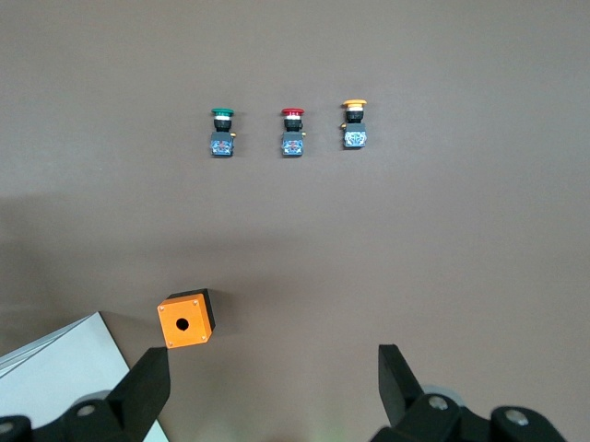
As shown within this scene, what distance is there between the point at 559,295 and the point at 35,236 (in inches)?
38.42

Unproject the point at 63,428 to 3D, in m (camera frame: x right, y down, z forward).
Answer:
(-0.066, 0.059, 0.100)

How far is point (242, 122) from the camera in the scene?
2.042ft

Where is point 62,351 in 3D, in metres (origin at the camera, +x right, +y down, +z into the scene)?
(-0.358, 0.197, 0.538)

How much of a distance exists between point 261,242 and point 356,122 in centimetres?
26.8

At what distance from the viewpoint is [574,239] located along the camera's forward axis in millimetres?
644

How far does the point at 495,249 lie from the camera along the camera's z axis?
64.8 cm

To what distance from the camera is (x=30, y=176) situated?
0.636 m

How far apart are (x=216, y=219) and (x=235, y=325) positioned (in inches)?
8.00

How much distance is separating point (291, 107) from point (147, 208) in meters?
0.316

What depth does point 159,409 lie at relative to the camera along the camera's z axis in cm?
14.0

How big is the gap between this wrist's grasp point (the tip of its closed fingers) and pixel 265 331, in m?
0.530

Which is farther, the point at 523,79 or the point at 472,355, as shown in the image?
the point at 472,355

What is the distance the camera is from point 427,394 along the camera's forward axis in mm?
113

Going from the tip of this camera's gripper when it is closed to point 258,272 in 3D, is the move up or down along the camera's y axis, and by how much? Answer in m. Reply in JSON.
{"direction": "down", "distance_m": 0.032}

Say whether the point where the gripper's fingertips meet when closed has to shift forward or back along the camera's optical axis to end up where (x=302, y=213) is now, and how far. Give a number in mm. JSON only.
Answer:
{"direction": "forward", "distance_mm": 479}

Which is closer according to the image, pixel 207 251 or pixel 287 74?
pixel 287 74

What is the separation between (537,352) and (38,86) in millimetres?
1033

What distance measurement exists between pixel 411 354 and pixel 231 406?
363 mm

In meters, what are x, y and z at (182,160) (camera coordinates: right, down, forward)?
(-0.202, -0.110, 0.632)

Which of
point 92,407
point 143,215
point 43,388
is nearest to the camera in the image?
point 92,407

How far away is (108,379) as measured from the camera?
61.0 cm

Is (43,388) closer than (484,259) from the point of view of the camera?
Yes

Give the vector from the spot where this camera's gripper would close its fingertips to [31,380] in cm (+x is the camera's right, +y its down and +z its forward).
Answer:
(-34.0, 15.0, 30.3)

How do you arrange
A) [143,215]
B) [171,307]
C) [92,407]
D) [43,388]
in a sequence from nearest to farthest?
1. [92,407]
2. [43,388]
3. [171,307]
4. [143,215]

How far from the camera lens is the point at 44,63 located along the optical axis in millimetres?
611

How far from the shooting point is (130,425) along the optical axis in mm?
119
